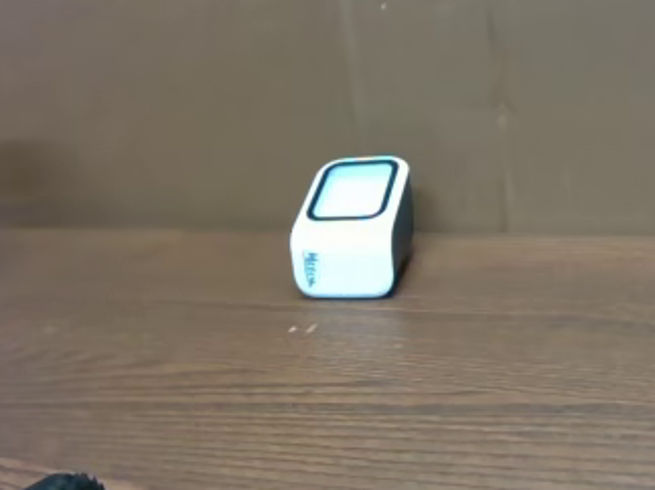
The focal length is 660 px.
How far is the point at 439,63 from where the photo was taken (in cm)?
60.8

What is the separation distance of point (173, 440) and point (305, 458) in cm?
9.6

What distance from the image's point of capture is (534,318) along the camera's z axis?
0.482 meters

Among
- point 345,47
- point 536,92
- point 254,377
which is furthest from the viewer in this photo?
point 345,47

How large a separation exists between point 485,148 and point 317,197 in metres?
0.168

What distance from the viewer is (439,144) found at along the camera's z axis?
2.100ft

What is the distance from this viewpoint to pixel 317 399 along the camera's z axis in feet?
1.449

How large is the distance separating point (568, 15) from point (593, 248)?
203 millimetres

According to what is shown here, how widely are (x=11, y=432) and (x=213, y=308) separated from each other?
7.24 inches

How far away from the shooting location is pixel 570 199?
0.600 meters

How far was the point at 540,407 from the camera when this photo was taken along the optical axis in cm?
38.7

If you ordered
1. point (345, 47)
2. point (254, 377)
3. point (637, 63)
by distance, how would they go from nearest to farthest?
point (254, 377) < point (637, 63) < point (345, 47)

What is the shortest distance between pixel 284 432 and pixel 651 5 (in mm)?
434

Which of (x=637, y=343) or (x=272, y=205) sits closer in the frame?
(x=637, y=343)

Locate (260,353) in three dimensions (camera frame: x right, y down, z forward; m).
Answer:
(-0.049, 0.084, 0.513)

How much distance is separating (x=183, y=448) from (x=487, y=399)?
0.636 ft

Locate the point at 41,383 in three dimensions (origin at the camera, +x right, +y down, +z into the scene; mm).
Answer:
(-218, 108, 536)

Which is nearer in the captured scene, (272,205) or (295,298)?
(295,298)

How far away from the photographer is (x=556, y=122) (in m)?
0.579

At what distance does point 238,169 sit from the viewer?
76.4 centimetres

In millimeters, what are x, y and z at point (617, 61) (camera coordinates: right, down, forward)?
(246, -156, 534)

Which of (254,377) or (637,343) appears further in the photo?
(254,377)

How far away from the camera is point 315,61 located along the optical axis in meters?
0.666
